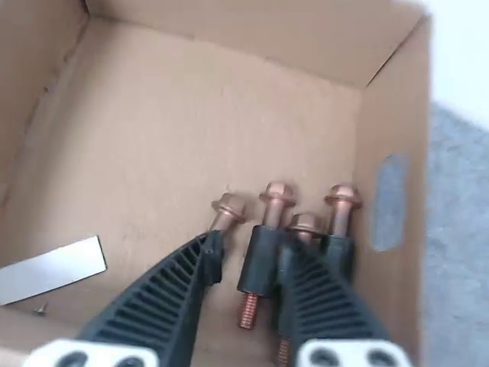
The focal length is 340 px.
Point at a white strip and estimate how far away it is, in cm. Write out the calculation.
Location: (50, 269)
Opposite edges: (43, 253), (55, 289)
Size in pixels = sqrt((55 - 43)^2 + (289 - 253)^2) = 38 px
Physical size: about 1.8 cm
Distance from the camera = focal length * physical size / size in pixels = 340 * 1.8 / 38 = 16.1 cm
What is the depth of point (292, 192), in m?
0.19
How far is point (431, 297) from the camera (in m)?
0.20
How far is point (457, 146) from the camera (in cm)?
23.4
